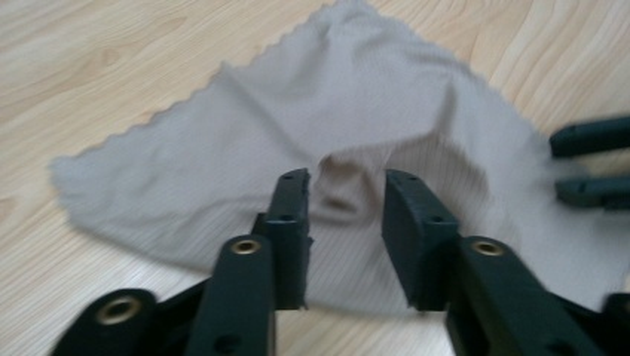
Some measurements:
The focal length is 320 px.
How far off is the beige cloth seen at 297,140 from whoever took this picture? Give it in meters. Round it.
approximately 0.19 meters
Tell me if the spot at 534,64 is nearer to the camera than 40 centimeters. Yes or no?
yes
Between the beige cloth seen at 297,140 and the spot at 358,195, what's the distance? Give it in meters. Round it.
approximately 0.05 meters
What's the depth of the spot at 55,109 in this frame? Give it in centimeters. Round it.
approximately 20 centimeters
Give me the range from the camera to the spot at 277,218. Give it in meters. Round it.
approximately 0.08 meters
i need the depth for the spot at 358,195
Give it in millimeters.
approximately 176 millimeters
